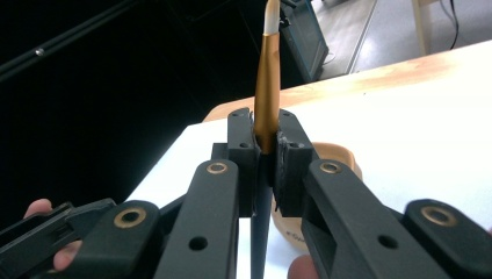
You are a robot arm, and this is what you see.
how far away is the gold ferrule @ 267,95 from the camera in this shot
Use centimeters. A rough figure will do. 9 cm
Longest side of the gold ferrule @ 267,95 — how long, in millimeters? 42 mm
